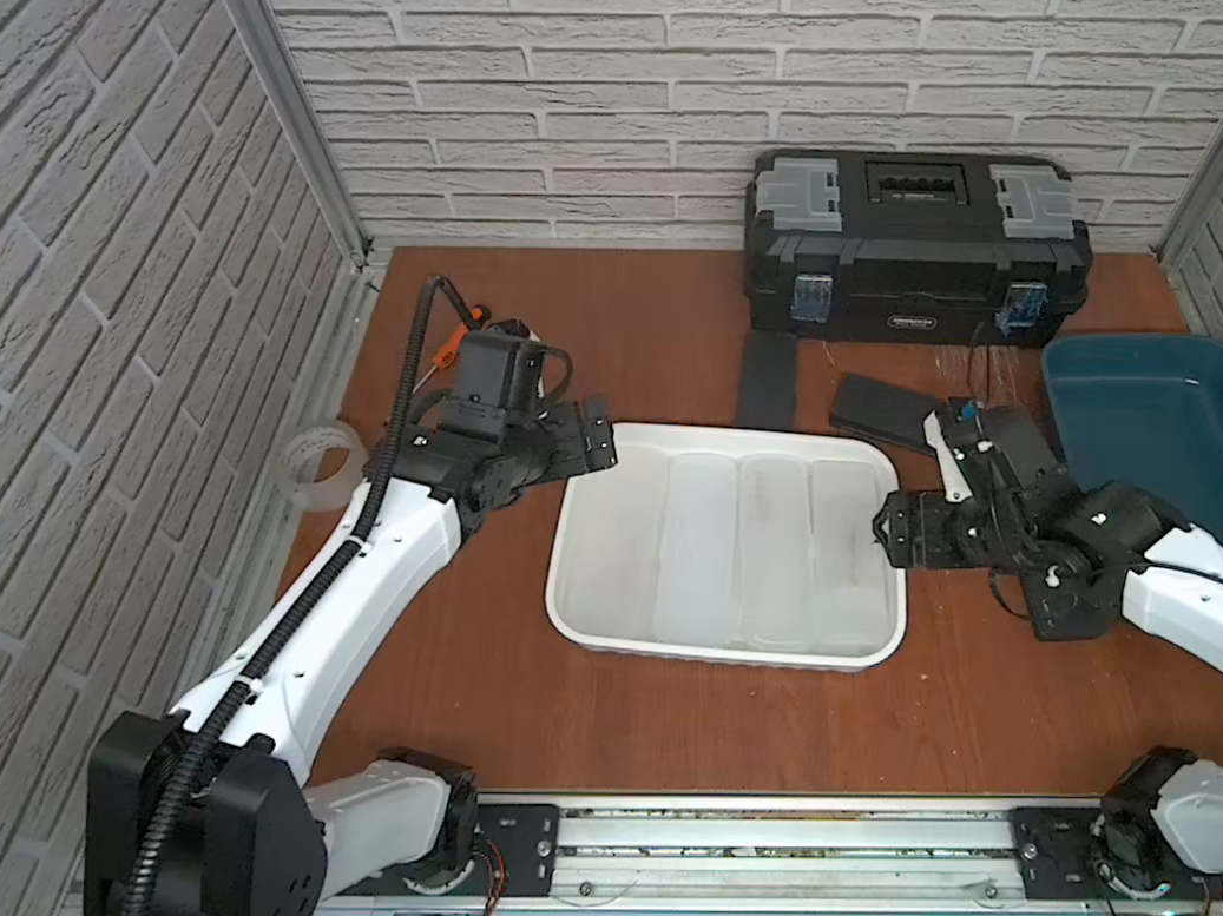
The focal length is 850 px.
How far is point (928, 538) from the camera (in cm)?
72.6
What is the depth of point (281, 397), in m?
1.09
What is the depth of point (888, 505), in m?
0.75
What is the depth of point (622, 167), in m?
1.17
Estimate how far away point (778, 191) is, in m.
1.06
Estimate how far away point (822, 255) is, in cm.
99.6
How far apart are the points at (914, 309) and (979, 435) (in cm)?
42.8
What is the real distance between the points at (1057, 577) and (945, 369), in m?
0.54
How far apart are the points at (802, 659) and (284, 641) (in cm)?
50.0
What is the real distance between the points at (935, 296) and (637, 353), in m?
0.39
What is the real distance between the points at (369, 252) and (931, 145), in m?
0.81
